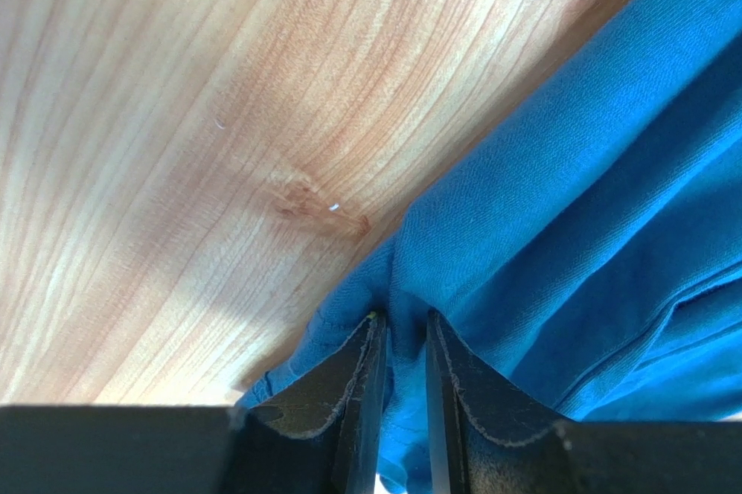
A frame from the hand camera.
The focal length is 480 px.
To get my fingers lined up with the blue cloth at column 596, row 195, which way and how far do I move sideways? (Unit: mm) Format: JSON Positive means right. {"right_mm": 51}
